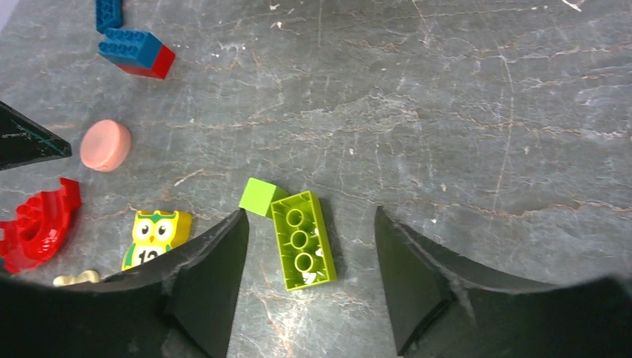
If the round pink disc shifted slightly right in the frame, would the horizontal distance between the round pink disc and the green brick at (308,268) shrink? -> Yes
If you set aside whichever of the round pink disc and the green brick at (308,268) is farther from the camera, is the green brick at (308,268) what remains? -> Yes
If the green brick at (308,268) tows the round pink disc behind it, which way is the pair heading in the image, left or right? -> Right
Switching sharp focus from the green brick at (308,268) to the round pink disc, should the focus distance move farther or nearer? -> Farther
